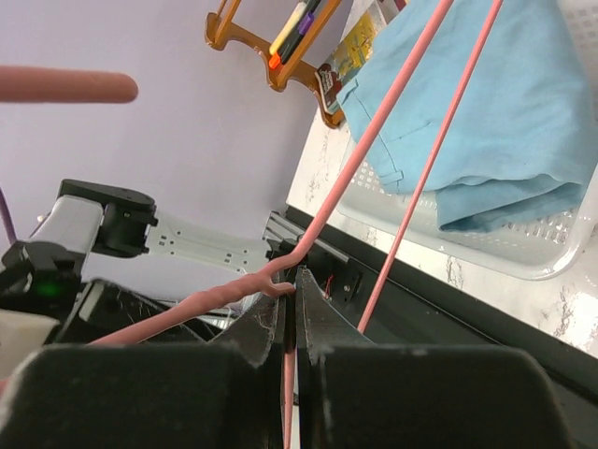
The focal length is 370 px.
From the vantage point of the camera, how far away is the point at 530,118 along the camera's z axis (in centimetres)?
34.4

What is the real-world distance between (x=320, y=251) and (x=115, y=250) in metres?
0.36

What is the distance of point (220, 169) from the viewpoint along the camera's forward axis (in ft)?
2.90

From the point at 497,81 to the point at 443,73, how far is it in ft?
0.26

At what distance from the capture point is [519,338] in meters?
0.40

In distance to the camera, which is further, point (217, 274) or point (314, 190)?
point (217, 274)

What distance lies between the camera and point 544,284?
0.39 metres

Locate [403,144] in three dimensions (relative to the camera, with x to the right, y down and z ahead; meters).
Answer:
(0.152, -0.116, 0.522)

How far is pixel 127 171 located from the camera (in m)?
0.79

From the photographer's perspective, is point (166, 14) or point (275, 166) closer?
point (166, 14)

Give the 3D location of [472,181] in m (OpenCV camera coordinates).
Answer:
(0.203, -0.050, 0.422)

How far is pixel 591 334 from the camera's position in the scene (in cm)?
34.9

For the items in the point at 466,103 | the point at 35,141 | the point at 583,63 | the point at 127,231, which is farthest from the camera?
the point at 35,141

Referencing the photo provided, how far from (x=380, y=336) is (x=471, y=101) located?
13.99 inches

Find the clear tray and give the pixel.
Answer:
[551, 257]

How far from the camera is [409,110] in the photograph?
49.5cm

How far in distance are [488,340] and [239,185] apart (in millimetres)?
658

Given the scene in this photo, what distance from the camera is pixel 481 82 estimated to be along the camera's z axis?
1.261 feet
